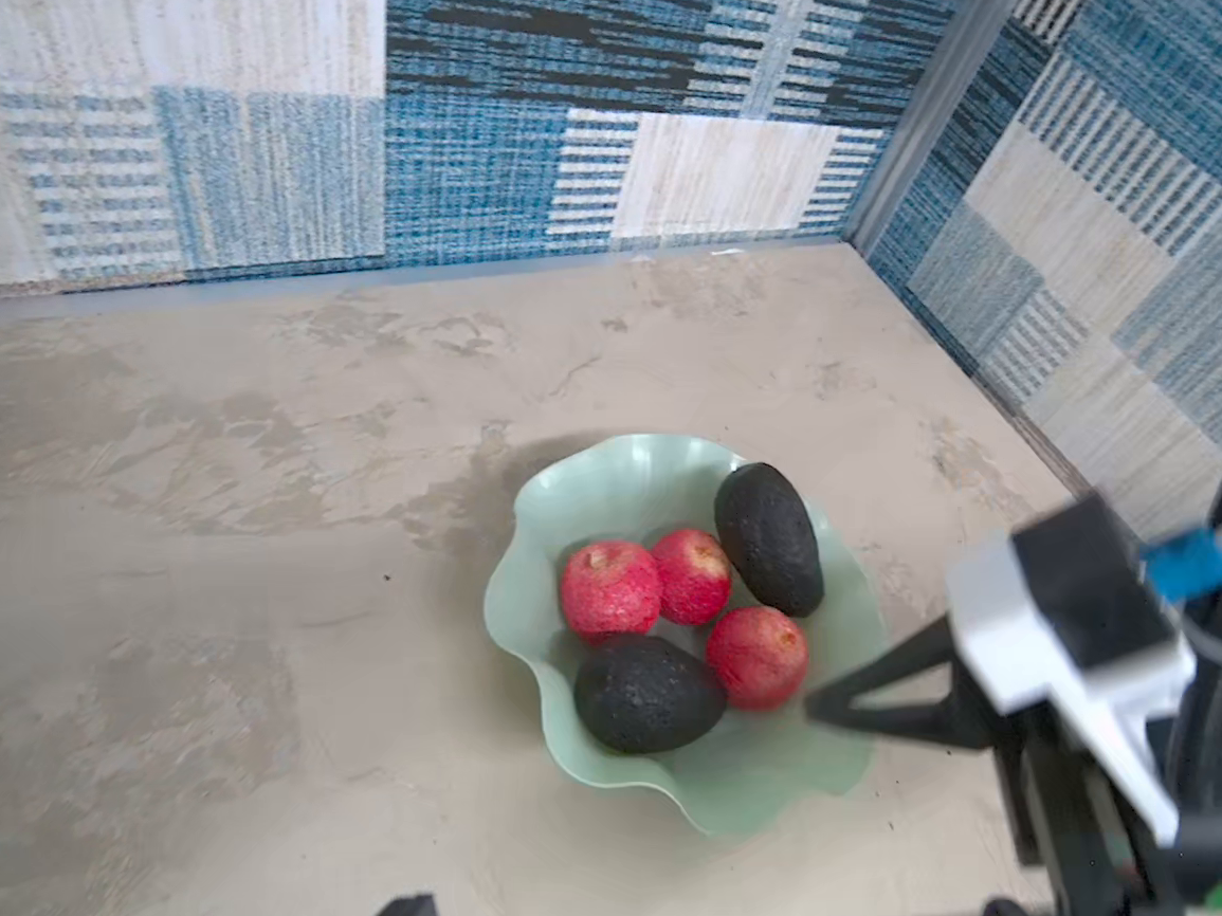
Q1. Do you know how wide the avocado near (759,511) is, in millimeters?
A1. Around 51mm.

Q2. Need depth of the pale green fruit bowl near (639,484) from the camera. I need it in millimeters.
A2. Around 441mm.

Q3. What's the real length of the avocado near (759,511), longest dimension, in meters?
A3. Around 0.089m.

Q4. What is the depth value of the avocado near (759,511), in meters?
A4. Around 0.407m.

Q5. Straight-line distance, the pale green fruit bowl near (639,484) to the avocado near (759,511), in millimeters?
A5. Around 81mm.

